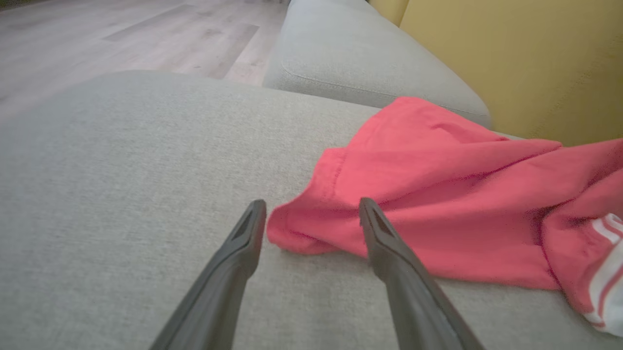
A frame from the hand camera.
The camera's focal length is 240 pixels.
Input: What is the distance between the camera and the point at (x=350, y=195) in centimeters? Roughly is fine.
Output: 15 cm
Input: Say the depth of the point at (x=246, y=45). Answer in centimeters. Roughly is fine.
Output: 155 cm
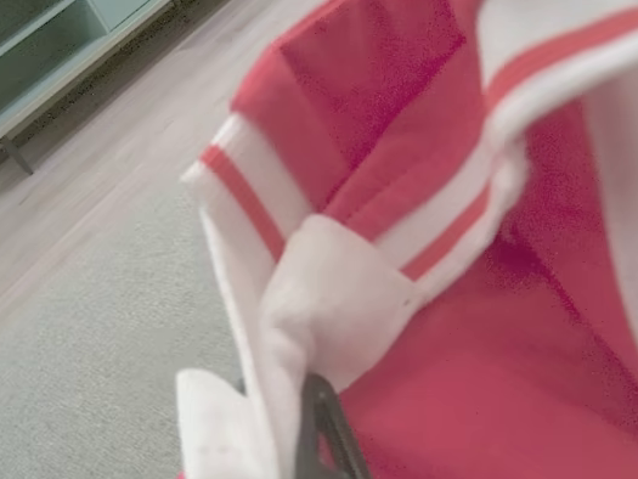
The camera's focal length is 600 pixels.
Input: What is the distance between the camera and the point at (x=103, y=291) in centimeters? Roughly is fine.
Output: 37 cm
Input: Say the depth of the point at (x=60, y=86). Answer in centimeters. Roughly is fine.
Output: 200 cm
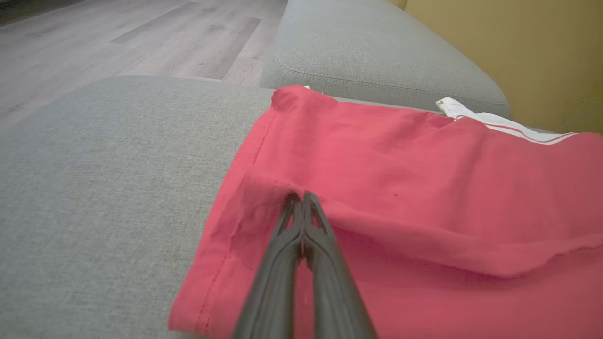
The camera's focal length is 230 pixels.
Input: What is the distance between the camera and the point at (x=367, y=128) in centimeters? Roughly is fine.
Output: 21 cm
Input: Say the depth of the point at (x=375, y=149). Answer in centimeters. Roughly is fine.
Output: 19 cm
